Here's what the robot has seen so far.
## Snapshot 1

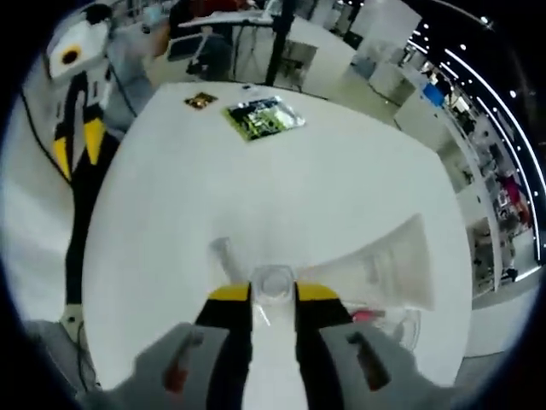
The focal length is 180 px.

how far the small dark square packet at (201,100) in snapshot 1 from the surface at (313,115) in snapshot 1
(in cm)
27.2
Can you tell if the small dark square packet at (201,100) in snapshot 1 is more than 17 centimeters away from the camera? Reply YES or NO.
YES
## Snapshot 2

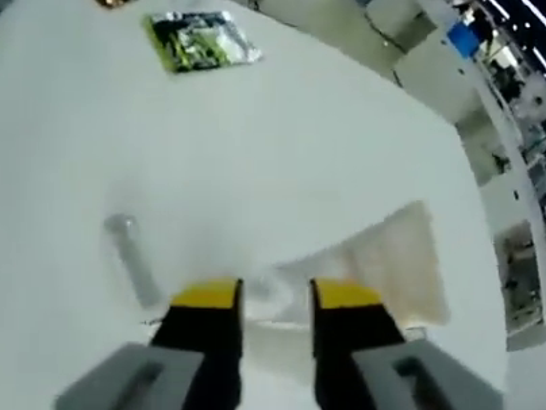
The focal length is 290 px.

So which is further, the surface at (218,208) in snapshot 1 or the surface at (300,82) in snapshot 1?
surface at (300,82) in snapshot 1
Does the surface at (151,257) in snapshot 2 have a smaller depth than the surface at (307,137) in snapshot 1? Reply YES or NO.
YES
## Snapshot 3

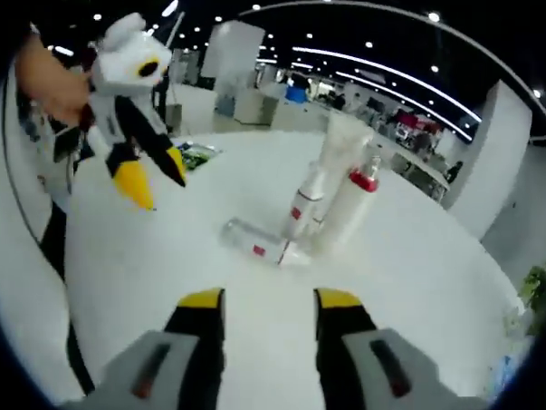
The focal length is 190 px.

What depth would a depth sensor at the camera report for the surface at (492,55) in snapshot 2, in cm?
345.6
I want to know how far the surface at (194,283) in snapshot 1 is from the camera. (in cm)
19.9
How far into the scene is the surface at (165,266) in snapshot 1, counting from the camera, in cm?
19.7
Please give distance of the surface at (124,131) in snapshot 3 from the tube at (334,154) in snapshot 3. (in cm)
24.2
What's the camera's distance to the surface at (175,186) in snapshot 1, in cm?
24.7
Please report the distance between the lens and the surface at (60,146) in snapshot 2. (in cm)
20.0
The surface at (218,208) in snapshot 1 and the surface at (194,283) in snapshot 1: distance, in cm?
11.2
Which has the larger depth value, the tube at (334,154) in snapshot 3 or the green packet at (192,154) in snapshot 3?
green packet
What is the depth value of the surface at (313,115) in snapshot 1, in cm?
39.8
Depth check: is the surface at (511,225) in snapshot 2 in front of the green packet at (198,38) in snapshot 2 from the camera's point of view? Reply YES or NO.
NO
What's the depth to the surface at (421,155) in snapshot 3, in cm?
234.0
